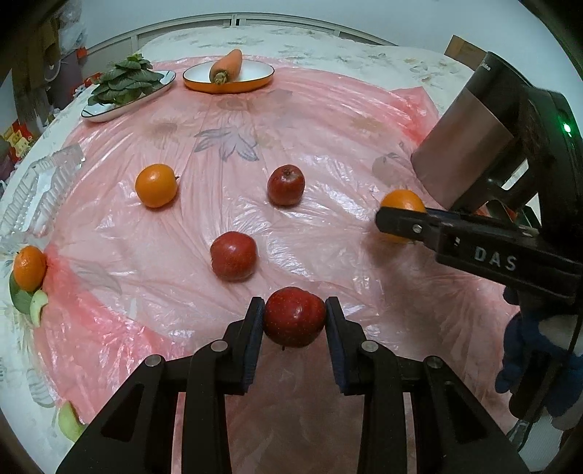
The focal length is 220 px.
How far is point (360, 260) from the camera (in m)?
0.170
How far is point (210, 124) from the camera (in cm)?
22.3
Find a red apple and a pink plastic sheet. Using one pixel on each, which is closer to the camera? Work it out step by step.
Red apple: at (294, 316), depth ≈ 10.0 cm
Pink plastic sheet: at (291, 120), depth ≈ 25.3 cm
Compare the depths: 10.0 < 25.3
Answer: red apple
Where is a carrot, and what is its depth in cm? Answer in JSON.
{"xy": [226, 67], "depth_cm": 25.6}
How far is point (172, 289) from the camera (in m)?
0.134
